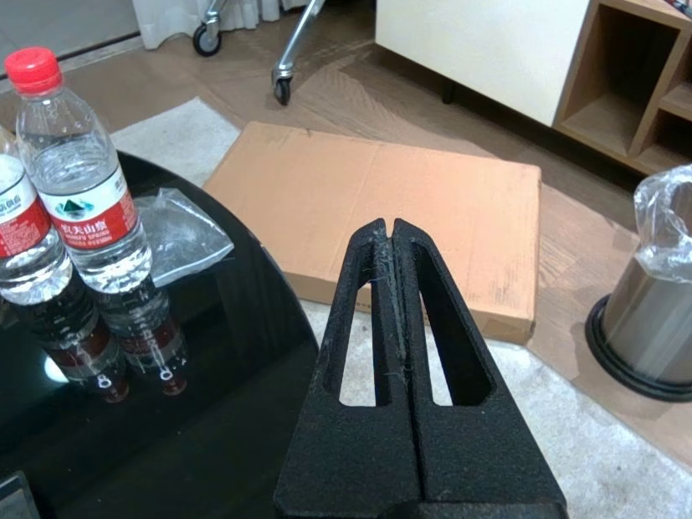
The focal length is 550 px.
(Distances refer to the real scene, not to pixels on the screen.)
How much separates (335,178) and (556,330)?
0.555 meters

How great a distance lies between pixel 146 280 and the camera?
0.488 m

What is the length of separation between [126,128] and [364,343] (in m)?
0.990

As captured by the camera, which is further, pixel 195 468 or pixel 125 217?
pixel 125 217

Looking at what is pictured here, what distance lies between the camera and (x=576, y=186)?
1.326 m

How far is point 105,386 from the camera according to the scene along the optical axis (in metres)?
0.414

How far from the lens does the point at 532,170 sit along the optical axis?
1253 mm

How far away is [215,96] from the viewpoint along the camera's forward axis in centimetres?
165.5

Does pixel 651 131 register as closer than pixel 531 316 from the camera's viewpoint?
No

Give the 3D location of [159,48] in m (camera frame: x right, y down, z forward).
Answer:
(-0.644, -0.720, 1.881)

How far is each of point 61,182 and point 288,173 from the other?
851 mm

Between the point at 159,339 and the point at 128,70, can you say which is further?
the point at 128,70

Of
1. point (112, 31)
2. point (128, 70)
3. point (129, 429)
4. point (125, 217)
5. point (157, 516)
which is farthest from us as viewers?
point (112, 31)

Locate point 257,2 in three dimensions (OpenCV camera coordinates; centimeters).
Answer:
(-32.4, -92.4, 198.7)

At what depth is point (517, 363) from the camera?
3.164 feet

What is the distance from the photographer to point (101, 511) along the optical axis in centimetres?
34.4

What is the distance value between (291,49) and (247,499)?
1394 mm

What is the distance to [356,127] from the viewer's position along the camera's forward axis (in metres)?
1.523

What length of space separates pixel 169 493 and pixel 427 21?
1.360 m

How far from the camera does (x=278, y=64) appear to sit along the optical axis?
1548mm

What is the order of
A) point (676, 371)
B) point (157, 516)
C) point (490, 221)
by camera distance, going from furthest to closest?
1. point (490, 221)
2. point (676, 371)
3. point (157, 516)

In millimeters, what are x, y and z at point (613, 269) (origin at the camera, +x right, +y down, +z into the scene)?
(551, 21, 1134)

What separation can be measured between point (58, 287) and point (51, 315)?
24 millimetres
